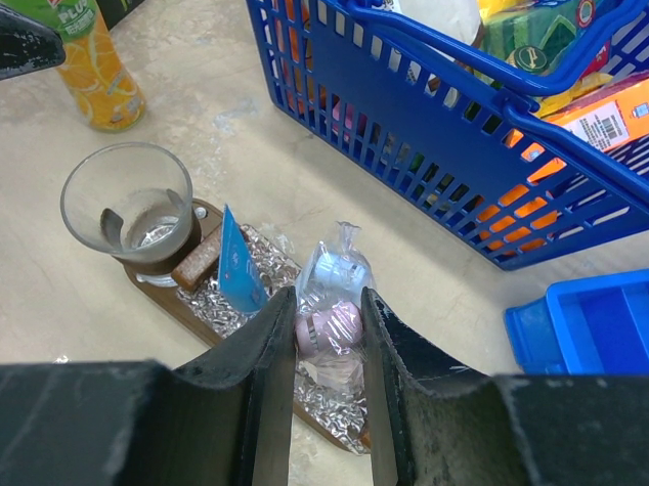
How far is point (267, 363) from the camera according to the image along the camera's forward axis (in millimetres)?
79

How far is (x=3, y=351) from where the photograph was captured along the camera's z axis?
1.150ft

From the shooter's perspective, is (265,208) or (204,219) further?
(265,208)

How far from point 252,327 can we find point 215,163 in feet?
1.188

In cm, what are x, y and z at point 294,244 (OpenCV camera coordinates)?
(-3.0, 0.1, 40.8)

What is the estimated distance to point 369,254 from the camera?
0.410 m

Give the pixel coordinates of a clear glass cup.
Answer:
(126, 196)

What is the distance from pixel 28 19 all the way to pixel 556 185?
29.1cm

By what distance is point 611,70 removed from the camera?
0.421 metres

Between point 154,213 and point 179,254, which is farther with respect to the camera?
point 154,213

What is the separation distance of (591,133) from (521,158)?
4.10 inches

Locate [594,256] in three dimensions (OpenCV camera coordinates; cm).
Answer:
(29.5, 1.5, 42.9)

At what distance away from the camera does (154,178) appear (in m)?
0.308

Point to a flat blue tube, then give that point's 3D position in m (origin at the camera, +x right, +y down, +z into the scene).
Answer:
(239,268), at (-0.048, 0.014, 0.227)

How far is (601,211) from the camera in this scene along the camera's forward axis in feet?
0.849

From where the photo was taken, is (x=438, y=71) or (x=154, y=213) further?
(x=154, y=213)

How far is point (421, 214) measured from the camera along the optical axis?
16.97 inches

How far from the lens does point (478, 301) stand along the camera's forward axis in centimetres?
40.1

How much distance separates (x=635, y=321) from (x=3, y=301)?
562mm

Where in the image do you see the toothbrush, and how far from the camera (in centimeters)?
(331, 268), 15.5 centimeters
